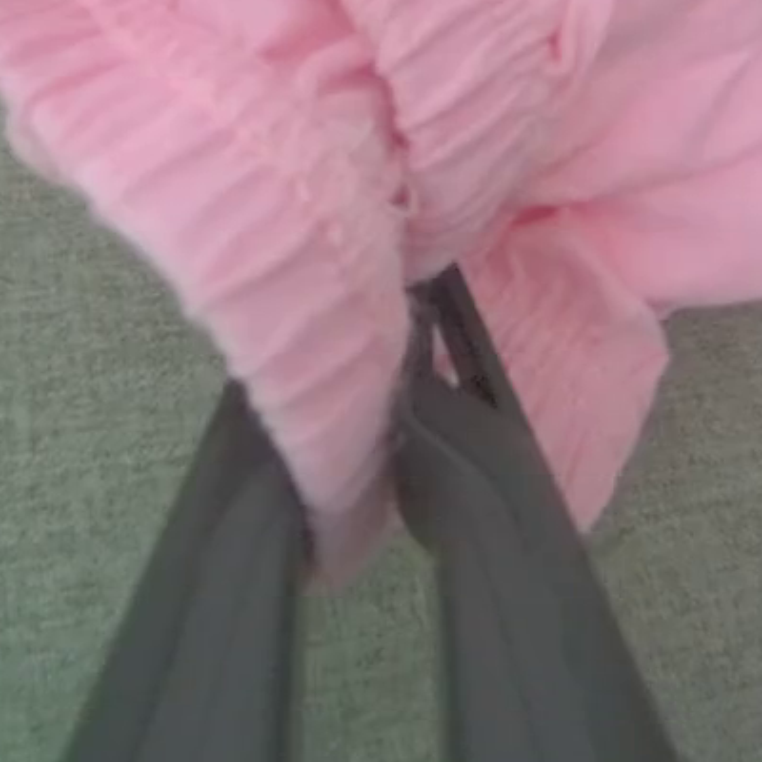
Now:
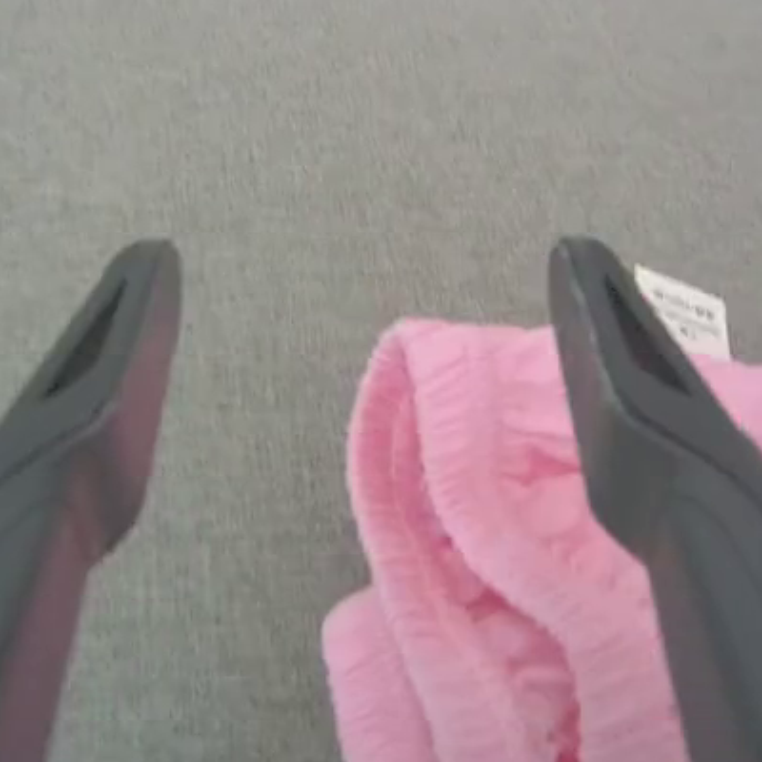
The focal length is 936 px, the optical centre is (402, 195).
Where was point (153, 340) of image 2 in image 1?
moved
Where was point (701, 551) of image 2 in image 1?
on the gripper
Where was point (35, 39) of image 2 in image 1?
out of view
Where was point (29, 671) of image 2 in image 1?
on the gripper
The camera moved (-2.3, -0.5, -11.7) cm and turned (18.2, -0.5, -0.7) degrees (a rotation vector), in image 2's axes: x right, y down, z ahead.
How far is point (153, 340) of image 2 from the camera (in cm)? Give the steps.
Same point in image 1: it moved, so can't triangulate
Estimated depth: about 9.0 cm
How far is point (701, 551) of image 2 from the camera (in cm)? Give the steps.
Same point in image 1: it moves with the camera, so can't triangulate
Estimated depth: about 7.1 cm
